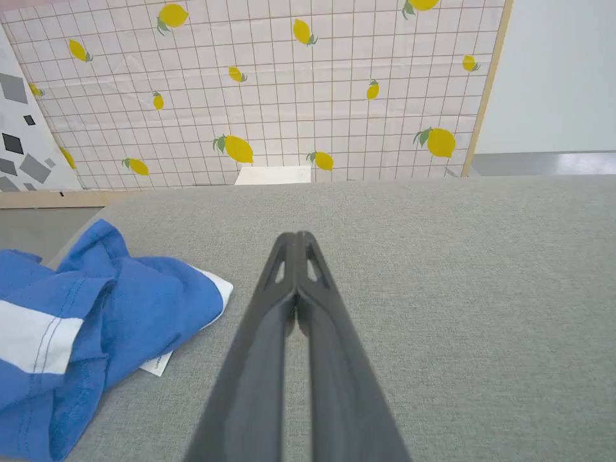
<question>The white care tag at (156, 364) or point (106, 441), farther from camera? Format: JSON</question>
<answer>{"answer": "white care tag at (156, 364)"}</answer>
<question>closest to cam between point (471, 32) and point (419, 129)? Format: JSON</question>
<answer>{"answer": "point (471, 32)"}</answer>
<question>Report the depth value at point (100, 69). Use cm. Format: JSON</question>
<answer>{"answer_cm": 77.7}</answer>
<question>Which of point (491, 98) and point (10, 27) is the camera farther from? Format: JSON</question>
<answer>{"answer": "point (491, 98)"}</answer>
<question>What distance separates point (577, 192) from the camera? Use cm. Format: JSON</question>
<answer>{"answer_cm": 41.4}</answer>
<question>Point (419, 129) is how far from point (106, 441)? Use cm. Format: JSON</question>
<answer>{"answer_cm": 93.1}</answer>
